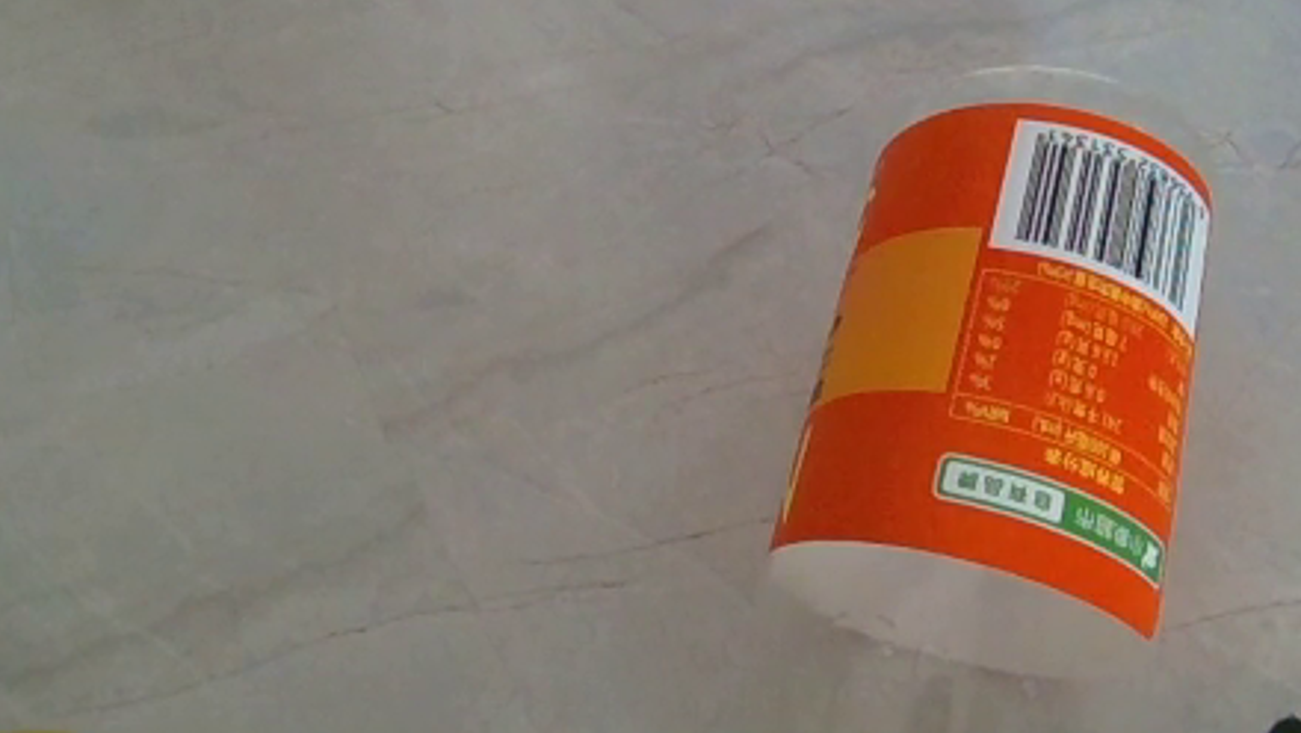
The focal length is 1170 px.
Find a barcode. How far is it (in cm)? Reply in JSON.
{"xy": [1098, 205], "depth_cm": 17.3}
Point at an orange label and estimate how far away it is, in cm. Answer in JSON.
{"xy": [1000, 397], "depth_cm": 16.1}
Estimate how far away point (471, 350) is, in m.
0.256
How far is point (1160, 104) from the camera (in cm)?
25.9
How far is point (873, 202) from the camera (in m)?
0.197
